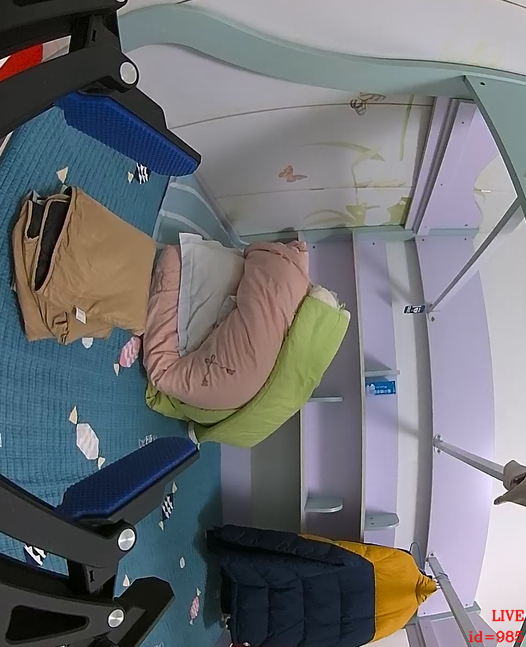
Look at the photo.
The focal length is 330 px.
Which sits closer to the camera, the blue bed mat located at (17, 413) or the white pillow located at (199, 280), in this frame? It looks like the blue bed mat is nearer.
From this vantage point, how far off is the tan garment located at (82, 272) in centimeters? Looks like 51.4 centimeters.
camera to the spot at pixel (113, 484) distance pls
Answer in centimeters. It's roughly 8.1 centimeters from the lens.
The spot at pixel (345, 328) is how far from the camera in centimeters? The spot at pixel (345, 328) sits about 104.4 centimeters away.
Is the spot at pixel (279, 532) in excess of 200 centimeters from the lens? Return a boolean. False
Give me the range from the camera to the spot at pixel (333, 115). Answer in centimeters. The depth is 77.4 centimeters.
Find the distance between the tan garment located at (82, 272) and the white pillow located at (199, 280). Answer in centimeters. approx 43.1 centimeters
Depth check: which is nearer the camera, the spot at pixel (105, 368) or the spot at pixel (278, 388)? It's the spot at pixel (105, 368).
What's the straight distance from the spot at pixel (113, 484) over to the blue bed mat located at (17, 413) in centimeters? I get 57.4 centimeters.
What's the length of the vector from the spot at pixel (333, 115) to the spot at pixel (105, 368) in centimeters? About 91.4 centimeters, straight-line.
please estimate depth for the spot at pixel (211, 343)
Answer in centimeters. 88.6 centimeters.
